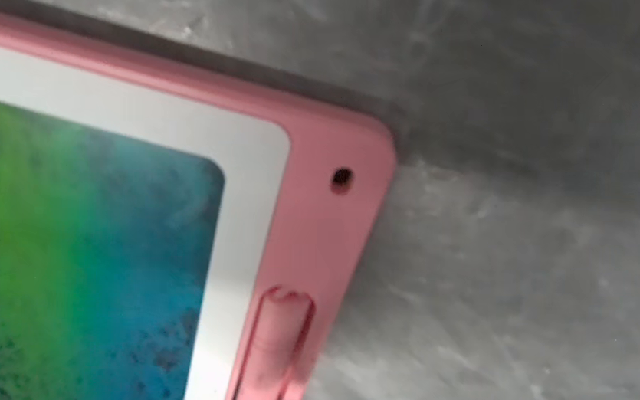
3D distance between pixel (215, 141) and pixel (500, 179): 45 mm
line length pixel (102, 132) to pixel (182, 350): 50 mm
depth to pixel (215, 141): 78 mm
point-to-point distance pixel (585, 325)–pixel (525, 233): 25 mm
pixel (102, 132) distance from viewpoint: 77 mm
